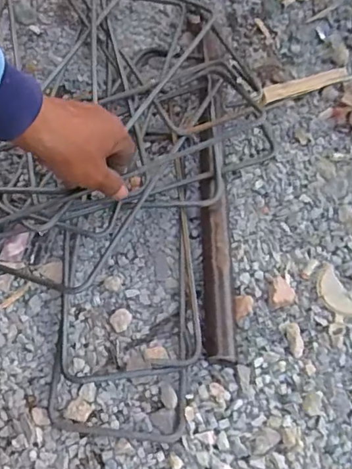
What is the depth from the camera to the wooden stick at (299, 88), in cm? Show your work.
Edge pixels: (261, 96), (347, 73)
Actual span parallel to the image plane ≈ 11.5 cm
Apparent span = sqrt((347 - 261)^2 + (96 - 73)^2) = 89 px
Focal length ≈ 500 px
Depth = focal length * actual span / apparent span = 500 * 11.5 / 89 = 64.6 cm
